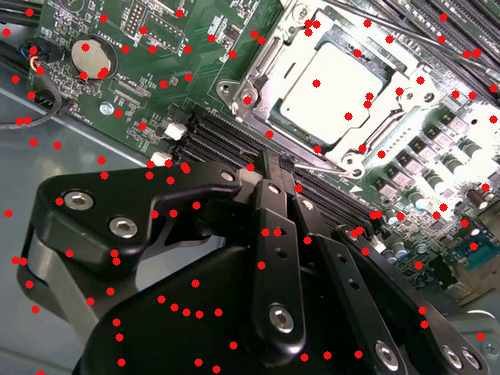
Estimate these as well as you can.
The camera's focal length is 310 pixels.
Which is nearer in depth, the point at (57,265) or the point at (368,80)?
The point at (57,265)

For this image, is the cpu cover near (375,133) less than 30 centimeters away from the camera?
Yes

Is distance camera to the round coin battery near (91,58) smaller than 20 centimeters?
Yes

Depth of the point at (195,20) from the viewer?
15.0 centimeters

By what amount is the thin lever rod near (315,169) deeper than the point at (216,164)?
7.6 centimeters

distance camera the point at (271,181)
12.2 centimeters

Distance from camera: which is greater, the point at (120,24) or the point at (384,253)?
The point at (384,253)

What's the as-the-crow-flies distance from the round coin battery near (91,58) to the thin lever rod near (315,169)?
13.8 centimeters

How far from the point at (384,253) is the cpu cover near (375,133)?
9.9 centimeters

